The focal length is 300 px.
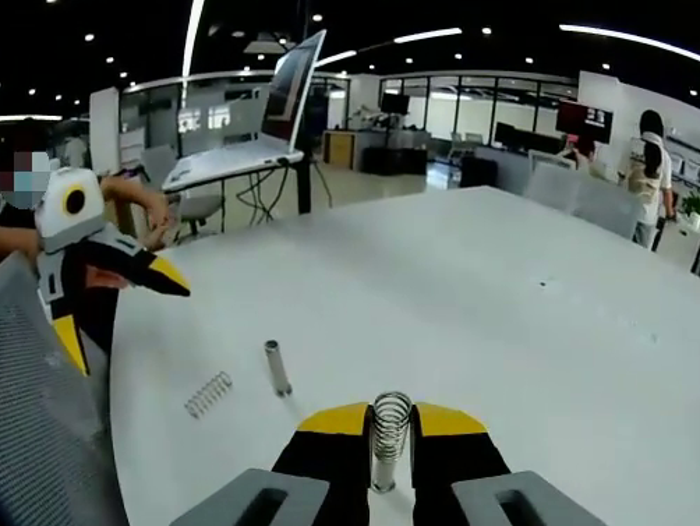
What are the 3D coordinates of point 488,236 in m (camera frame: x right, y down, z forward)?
(0.297, -0.060, 0.587)

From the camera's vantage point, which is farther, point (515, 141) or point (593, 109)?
point (515, 141)

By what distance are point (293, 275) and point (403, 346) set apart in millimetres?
202

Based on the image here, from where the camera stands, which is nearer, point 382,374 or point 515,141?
point 382,374

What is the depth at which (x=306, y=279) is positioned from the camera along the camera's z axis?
0.42 metres

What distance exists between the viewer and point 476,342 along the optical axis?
29.5cm

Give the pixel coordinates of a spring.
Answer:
[392,436]

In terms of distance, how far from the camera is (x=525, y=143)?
12.547ft

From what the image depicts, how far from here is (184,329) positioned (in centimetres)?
30.9

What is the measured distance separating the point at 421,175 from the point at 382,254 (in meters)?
4.53

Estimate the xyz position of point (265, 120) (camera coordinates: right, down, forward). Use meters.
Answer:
(-0.228, -0.372, 0.694)

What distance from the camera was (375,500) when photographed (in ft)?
0.50

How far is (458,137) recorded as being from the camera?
15.648ft

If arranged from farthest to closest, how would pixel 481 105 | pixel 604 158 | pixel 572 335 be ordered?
pixel 481 105
pixel 604 158
pixel 572 335

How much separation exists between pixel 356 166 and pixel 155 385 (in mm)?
4864

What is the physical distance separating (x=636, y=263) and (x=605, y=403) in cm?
59.7

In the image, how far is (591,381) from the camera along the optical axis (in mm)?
220

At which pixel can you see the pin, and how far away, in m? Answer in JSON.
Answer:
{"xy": [276, 366], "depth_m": 0.222}

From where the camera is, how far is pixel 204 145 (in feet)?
14.71
